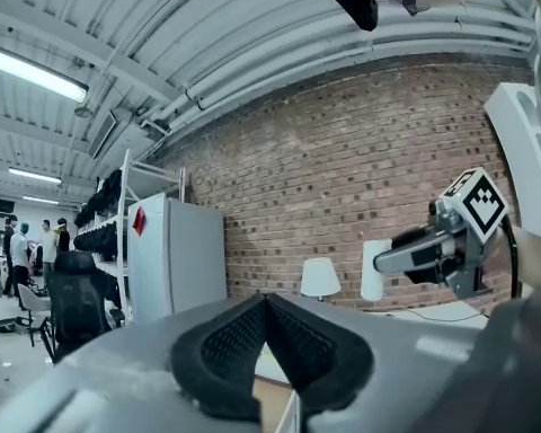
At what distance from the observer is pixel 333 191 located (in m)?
1.045

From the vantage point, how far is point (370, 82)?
37.53 inches

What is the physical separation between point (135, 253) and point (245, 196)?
2.916 ft

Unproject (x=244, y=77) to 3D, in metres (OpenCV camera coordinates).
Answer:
(-0.197, -1.122, 1.108)

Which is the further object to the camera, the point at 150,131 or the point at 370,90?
the point at 150,131

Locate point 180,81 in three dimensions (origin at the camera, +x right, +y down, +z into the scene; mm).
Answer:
(-929, -1421, 1338)

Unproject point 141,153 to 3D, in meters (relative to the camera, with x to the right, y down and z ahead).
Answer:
(-1.848, -0.886, 1.953)

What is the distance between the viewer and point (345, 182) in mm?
1014

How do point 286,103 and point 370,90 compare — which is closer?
point 370,90

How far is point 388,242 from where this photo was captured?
22.9cm

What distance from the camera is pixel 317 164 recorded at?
109.8 centimetres

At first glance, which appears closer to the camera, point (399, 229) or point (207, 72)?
point (399, 229)

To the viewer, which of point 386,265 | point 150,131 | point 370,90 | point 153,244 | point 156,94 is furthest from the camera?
point 150,131

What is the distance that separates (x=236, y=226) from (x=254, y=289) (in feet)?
1.655

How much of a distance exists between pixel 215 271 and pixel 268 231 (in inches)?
18.79

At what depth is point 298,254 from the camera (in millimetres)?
1109

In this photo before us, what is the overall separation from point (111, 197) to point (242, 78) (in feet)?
4.872

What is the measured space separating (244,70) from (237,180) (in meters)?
1.051

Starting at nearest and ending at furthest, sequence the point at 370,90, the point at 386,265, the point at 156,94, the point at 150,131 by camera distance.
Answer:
1. the point at 386,265
2. the point at 370,90
3. the point at 156,94
4. the point at 150,131

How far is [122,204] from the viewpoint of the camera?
1.009 meters

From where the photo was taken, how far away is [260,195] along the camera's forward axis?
1257 millimetres

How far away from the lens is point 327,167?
3.504 feet

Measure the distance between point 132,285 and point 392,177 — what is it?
1845 millimetres
